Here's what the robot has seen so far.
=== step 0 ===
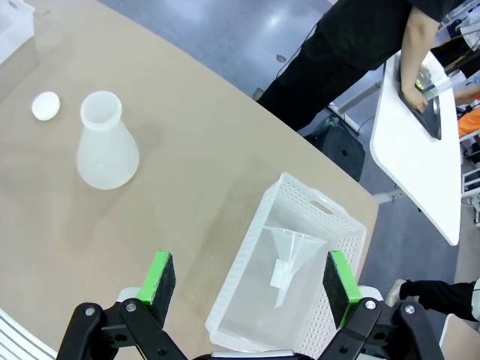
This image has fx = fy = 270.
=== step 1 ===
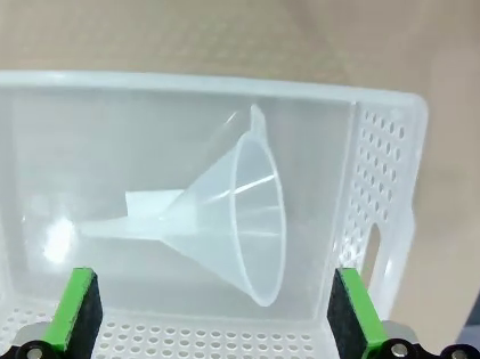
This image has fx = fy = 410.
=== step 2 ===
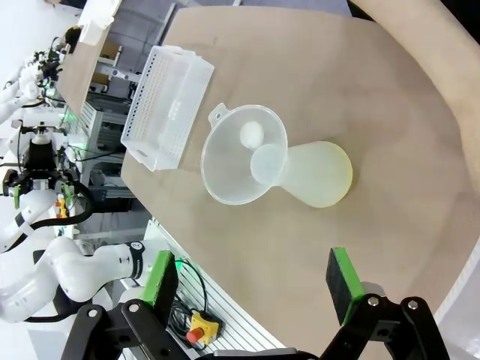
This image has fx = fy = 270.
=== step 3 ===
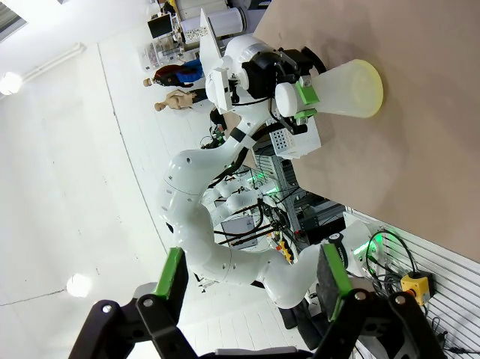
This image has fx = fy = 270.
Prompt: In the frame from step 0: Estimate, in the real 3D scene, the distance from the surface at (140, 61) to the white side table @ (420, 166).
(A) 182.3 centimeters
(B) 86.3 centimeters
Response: (B)

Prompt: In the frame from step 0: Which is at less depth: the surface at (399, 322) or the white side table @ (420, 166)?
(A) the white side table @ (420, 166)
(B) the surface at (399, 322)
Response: (B)

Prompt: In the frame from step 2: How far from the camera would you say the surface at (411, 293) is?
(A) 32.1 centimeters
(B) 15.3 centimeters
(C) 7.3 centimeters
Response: (A)

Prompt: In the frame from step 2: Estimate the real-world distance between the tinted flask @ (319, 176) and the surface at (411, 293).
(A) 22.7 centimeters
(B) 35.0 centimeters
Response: (A)

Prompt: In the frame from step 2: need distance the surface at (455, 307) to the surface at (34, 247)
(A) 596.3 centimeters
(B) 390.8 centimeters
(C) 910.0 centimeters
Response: (B)

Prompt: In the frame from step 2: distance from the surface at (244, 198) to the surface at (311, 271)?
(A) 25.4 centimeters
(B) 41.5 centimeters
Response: (A)

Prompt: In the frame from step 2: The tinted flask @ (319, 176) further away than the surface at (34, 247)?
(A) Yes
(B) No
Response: (B)

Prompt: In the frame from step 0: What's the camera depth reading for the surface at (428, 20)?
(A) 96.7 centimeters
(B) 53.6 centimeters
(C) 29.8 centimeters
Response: (B)

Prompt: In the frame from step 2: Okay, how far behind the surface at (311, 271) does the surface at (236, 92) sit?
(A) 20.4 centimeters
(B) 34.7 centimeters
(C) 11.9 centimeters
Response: (C)

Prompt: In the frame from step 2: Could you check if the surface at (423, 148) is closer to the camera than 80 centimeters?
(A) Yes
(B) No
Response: (A)

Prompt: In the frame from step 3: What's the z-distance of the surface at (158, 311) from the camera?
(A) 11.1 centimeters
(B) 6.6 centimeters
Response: (A)

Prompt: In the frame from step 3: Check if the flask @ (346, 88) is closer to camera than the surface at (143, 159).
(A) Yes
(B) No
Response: (A)

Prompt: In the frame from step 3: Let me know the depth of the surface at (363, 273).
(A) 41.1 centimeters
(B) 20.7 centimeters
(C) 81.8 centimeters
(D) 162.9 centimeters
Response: (C)

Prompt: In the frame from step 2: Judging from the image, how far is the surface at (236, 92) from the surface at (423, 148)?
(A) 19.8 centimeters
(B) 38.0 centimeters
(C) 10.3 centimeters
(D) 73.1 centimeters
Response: (B)

